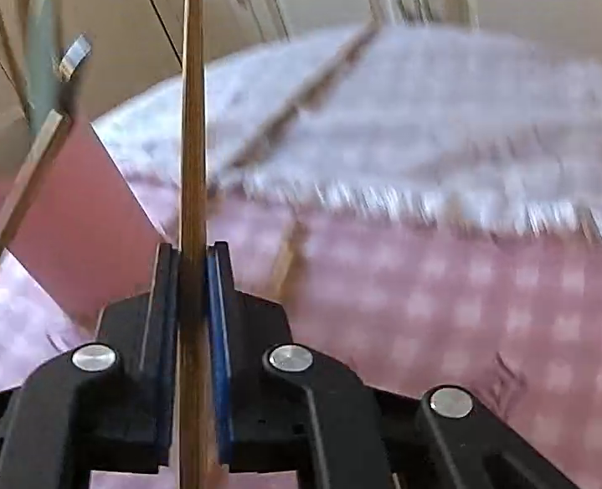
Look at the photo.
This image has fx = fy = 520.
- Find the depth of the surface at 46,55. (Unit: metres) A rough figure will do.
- It's 0.19 m away.
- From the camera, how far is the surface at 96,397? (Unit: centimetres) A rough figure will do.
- Looks like 8 cm.
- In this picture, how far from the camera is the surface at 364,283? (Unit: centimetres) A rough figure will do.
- It's roughly 26 cm from the lens.
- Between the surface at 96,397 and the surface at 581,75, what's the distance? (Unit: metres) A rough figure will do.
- It comes to 0.35 m.
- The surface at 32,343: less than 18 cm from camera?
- No
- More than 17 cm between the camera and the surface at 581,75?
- Yes
